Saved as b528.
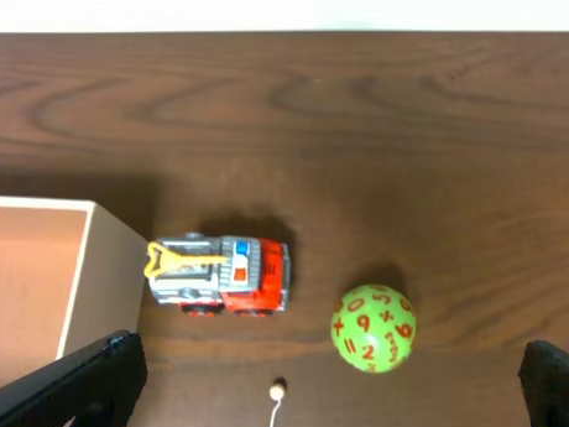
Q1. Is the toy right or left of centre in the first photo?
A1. Right.

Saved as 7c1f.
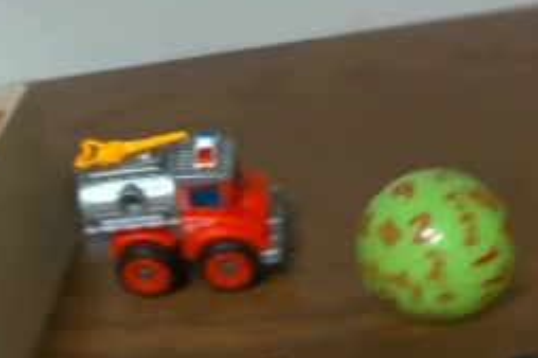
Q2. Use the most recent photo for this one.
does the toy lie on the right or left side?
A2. Left.

